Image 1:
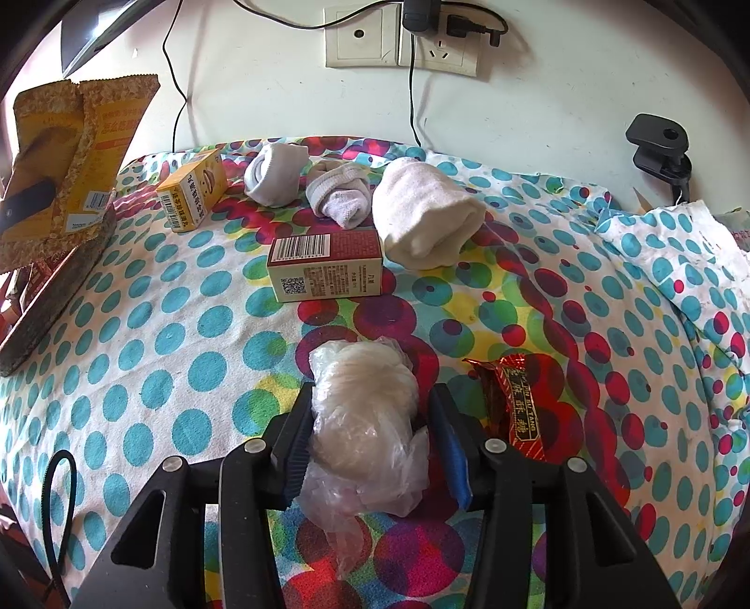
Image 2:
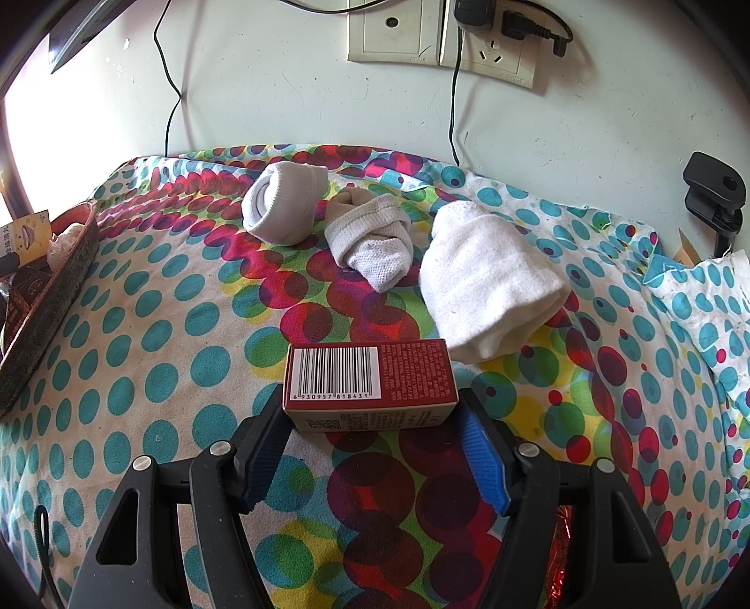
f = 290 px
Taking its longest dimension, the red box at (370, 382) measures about 6.2 centimeters.
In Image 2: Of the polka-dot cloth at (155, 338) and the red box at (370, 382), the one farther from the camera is the polka-dot cloth.
